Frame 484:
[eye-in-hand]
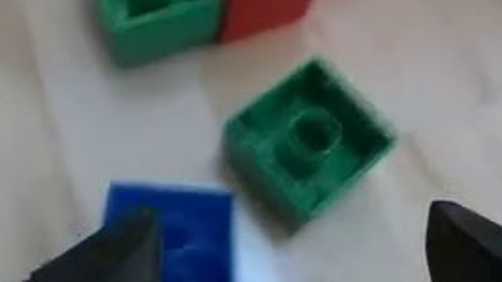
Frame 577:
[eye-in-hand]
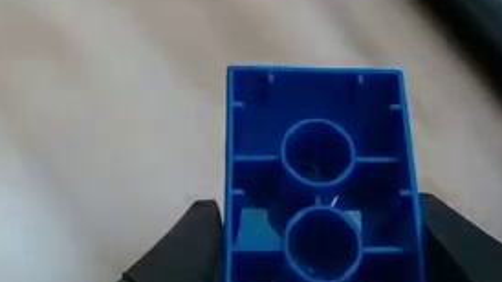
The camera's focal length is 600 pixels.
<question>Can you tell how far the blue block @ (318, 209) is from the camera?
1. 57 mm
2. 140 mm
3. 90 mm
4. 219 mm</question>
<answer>3.</answer>
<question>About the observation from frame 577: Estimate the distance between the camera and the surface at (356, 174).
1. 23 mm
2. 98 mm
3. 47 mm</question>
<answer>2.</answer>
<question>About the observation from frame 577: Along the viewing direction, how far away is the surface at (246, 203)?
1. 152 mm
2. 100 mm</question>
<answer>2.</answer>
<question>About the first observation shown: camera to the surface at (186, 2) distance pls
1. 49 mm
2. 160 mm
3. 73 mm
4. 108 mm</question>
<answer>2.</answer>
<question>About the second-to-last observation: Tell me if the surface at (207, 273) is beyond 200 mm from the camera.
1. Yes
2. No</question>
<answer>2.</answer>
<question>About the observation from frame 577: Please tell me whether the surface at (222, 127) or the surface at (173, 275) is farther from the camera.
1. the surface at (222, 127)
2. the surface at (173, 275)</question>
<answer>1.</answer>
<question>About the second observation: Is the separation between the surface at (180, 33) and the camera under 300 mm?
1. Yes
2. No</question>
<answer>1.</answer>
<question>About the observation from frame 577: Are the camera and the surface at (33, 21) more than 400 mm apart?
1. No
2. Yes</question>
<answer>1.</answer>
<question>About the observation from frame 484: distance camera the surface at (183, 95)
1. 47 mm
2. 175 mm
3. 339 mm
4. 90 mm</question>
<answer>2.</answer>
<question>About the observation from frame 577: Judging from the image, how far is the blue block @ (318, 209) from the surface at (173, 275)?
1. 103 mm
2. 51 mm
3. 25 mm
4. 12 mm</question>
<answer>3.</answer>
